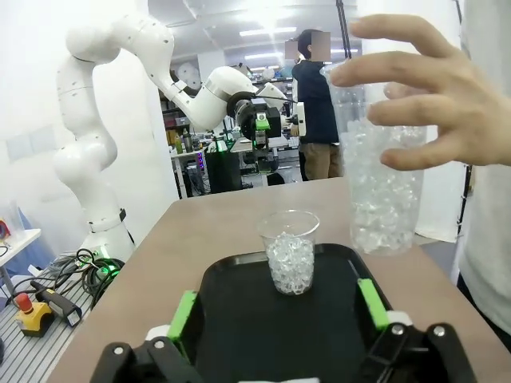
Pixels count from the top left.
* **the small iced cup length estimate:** 0.122m
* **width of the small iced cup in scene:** 0.067m
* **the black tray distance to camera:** 0.362m
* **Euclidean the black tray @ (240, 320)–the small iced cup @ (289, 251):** 0.112m
